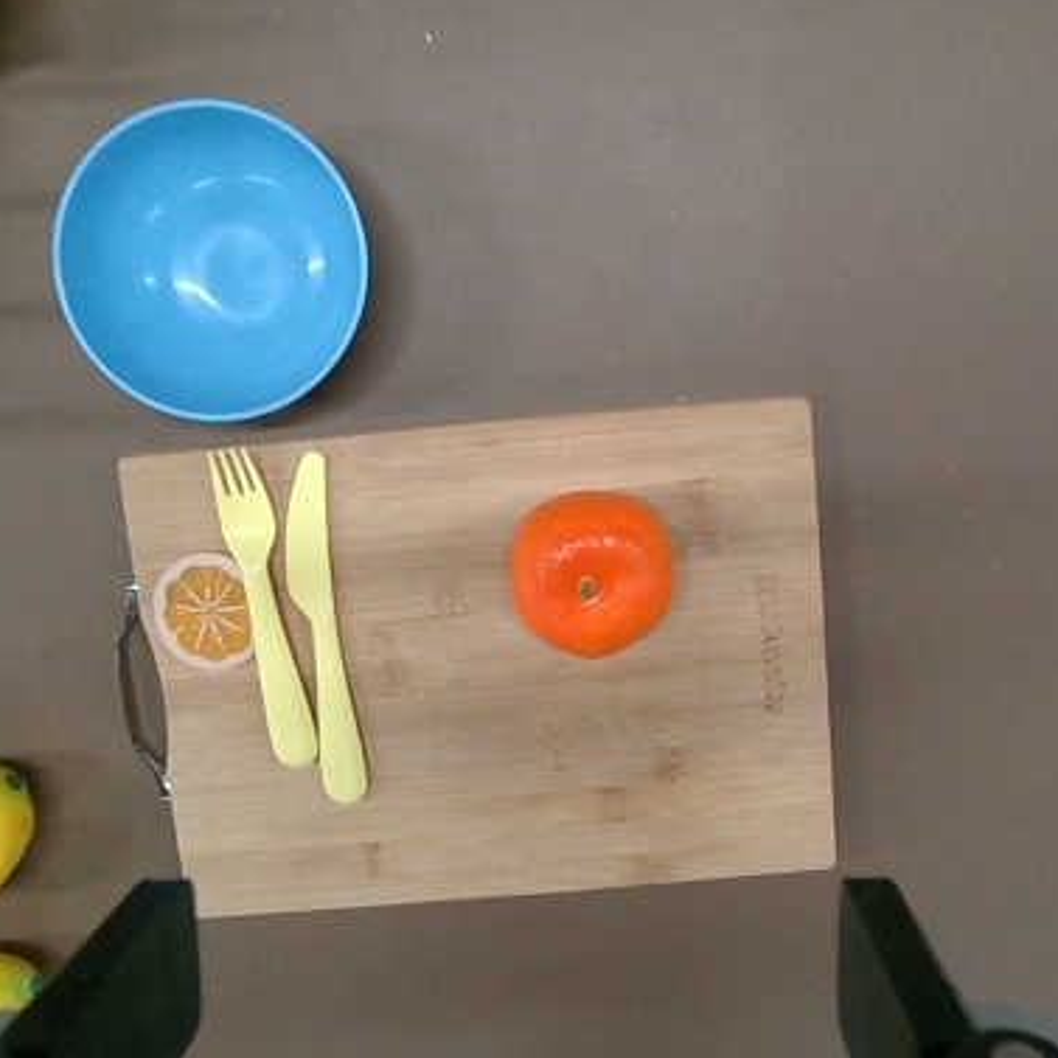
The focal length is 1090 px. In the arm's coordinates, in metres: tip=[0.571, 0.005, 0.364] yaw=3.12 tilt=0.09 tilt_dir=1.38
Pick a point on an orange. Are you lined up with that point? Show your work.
Orange: at (590, 551)
Spot straight below the gripper: (578, 498)
Error right in the picture ≈ 0.006 m
Error up in the picture ≈ -0.018 m
Picture right, in the arm's axes = (cos(yaw), sin(yaw)) = (cos(3.12), sin(3.12)) = (-1.000, 0.022)
Picture up, in the arm's axes = (-sin(yaw), cos(yaw)) = (-0.022, -1.000)
Move = error right × picture right + error up × picture up = 0.006 × (-1.000, 0.022) + (-0.018) × (-0.022, -1.000) = (-0.006, 0.018) m
New position = tip + move = (0.571, 0.005) + (-0.006, 0.018) = (0.565, 0.023) m
Distance to move = √((-0.006)² + 0.018²) = 0.019 m
Lined up (within 0.02 m)? 0.019 < 0.02, so yes
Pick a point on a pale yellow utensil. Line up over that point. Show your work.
Pale yellow utensil: at (248, 514)
Spot straight below the gripper: (578, 498)
Error right in the picture ≈ -0.156 m
Error up in the picture ≈ -0.009 m
Picture right, in the arm's axes = (cos(yaw), sin(yaw)) = (cos(3.12), sin(3.12)) = (-1.000, 0.022)
Picture up, in the arm's axes = (-sin(yaw), cos(yaw)) = (-0.022, -1.000)
Move = error right × picture right + error up × picture up = -0.156 × (-1.000, 0.022) + (-0.009) × (-0.022, -1.000) = (0.156, 0.006) m
New position = tip + move = (0.571, 0.005) + (0.156, 0.006) = (0.727, 0.011) m
Distance to move = √(0.156² + 0.006²) = 0.156 m
Lined up to begin with (within 0.02 m)? 0.156 ≥ 0.02, so no
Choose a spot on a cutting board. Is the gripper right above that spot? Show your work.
Cutting board: at (534, 767)
Spot straight below the gripper: (578, 498)
Error right in the picture ≈ -0.025 m
Error up in the picture ≈ -0.140 m
Picture right, in the arm's axes = (cos(yaw), sin(yaw)) = (cos(3.12), sin(3.12)) = (-1.000, 0.022)
Picture up, in the arm's axes = (-sin(yaw), cos(yaw)) = (-0.022, -1.000)
Move = error right × picture right + error up × picture up = -0.025 × (-1.000, 0.022) + (-0.140) × (-0.022, -1.000) = (0.028, 0.139) m
New position = tip + move = (0.571, 0.005) + (0.028, 0.139) = (0.599, 0.144) m
Distance to move = √(0.028² + 0.139²) = 0.142 m
Lined up (within 0.02 m)? 0.142 ≥ 0.02, so no
